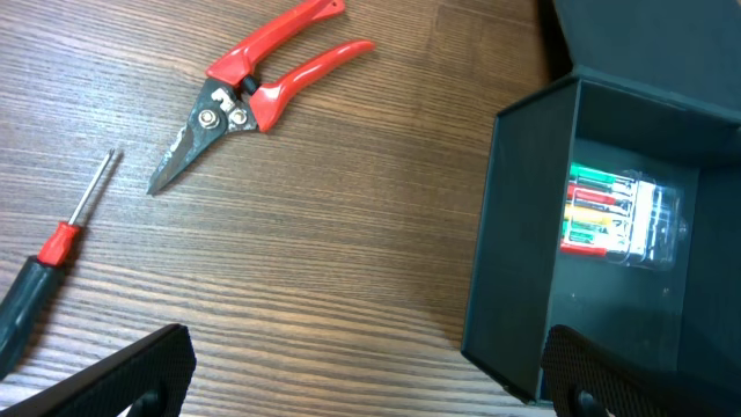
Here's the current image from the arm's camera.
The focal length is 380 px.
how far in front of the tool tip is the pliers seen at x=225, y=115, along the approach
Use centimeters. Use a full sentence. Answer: The along-axis distance from the fingertips to the pliers seen at x=225, y=115 works out to 16.2 cm.
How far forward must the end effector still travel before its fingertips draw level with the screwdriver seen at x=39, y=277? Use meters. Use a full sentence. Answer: The screwdriver seen at x=39, y=277 lies ahead of the gripper tips, along the gripper axis, by 0.098 m.
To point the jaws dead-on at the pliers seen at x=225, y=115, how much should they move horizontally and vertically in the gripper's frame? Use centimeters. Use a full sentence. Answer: The alignment correction needed for the pliers seen at x=225, y=115 in the gripper's own frame is 9.0 cm to the left and 2.3 cm up.
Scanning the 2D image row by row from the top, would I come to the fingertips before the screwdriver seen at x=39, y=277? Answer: No.
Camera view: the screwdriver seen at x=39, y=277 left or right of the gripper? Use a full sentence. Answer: Compared with the jaws, the screwdriver seen at x=39, y=277 is off to the left.
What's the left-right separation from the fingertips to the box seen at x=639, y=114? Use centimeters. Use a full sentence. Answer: Centering the tool tip on the box seen at x=639, y=114 calls for a sideways translation of 17.1 cm to the right.
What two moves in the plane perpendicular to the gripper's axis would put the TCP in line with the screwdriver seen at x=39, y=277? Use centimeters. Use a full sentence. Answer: To line the gripper up with the screwdriver seen at x=39, y=277 in its own frame, it should move 18.3 cm to the left and 5.3 cm down.
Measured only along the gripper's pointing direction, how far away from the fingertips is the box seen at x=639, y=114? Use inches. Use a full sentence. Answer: Along where the gripper points, the separation between its tips and the box seen at x=639, y=114 is 6.7 in.
